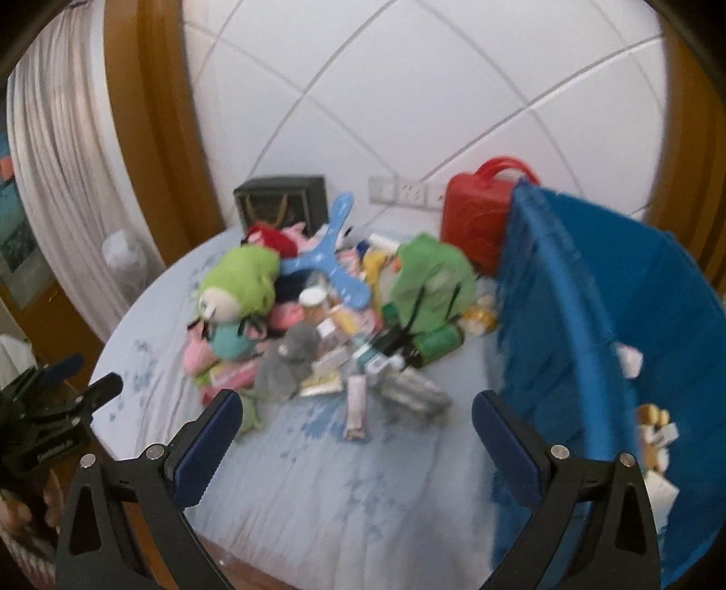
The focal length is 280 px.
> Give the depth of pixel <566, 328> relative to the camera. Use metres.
About 0.172 m from the camera.
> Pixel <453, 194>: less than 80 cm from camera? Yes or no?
Yes
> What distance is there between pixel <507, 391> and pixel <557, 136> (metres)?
About 0.594 m apart.
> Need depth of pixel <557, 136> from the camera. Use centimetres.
About 43.9 cm.
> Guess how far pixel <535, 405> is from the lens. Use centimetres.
The camera is 20.6 cm from pixel <535, 405>.
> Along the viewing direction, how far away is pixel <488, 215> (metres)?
Depth: 0.508 m.
